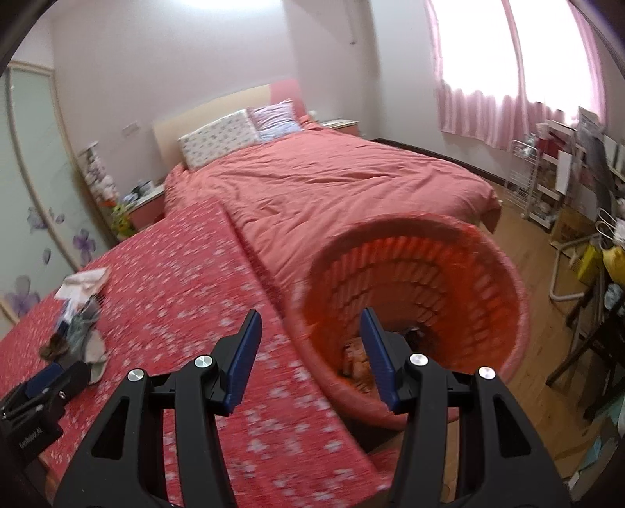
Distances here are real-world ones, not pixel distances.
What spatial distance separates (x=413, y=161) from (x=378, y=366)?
1.18 metres

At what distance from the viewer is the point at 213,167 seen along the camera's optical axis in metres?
1.57

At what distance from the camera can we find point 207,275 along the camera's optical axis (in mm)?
278

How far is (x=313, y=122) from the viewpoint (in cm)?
201.2

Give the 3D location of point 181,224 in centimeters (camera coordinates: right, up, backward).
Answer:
(-25.1, 5.9, -41.1)

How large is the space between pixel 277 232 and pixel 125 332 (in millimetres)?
559

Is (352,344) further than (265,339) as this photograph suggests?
Yes

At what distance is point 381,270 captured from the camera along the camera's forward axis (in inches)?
13.94

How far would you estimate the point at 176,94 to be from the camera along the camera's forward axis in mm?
1484

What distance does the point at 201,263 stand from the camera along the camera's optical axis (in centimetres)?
29.9

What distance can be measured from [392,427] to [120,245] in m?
0.58

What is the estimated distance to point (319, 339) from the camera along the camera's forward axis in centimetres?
22.4

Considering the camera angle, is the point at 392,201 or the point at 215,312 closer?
the point at 215,312

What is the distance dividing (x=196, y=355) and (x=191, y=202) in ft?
3.85

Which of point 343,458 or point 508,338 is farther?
point 508,338

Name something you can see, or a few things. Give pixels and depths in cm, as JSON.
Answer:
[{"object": "orange slatted basket", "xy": [422, 305], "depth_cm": 37.3}]

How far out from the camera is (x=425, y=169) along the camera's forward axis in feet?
3.12

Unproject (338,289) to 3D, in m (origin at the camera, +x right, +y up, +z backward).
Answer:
(0.035, -0.048, -0.331)
